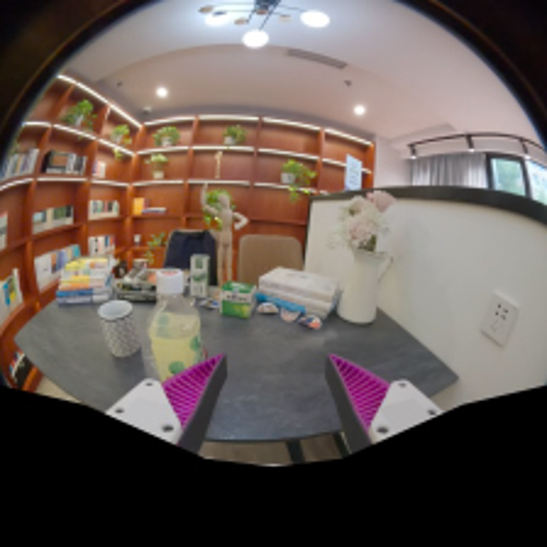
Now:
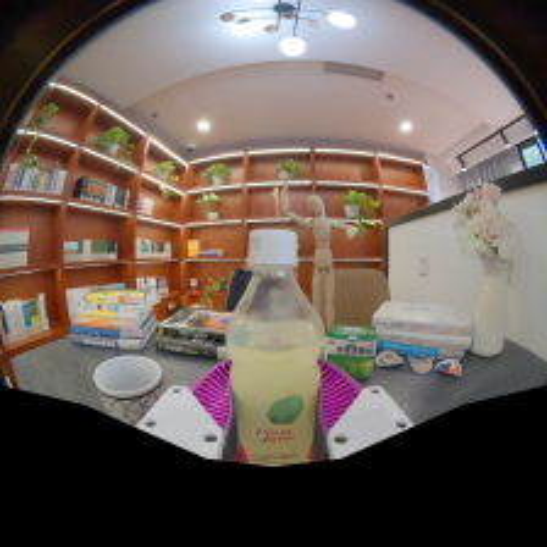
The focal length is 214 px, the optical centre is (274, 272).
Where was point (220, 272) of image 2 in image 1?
[161, 228]
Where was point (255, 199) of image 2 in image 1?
[199, 160]
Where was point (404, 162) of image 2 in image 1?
[349, 139]
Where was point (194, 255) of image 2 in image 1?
[138, 212]
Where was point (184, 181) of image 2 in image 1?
[136, 143]
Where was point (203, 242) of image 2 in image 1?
[148, 200]
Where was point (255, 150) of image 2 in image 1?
[206, 115]
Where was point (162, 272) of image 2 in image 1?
[110, 230]
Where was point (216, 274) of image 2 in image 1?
[157, 230]
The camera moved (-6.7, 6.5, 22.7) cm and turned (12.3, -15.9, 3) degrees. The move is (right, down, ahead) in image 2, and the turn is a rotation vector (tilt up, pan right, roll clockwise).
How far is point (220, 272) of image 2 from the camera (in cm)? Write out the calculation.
Same point in image 1: (161, 228)
Lens distortion: too large to triangulate
Estimated depth ≈ 260.6 cm
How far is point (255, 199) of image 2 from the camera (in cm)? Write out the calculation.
Same point in image 1: (199, 160)
Lens distortion: too large to triangulate
Estimated depth ≈ 246.1 cm
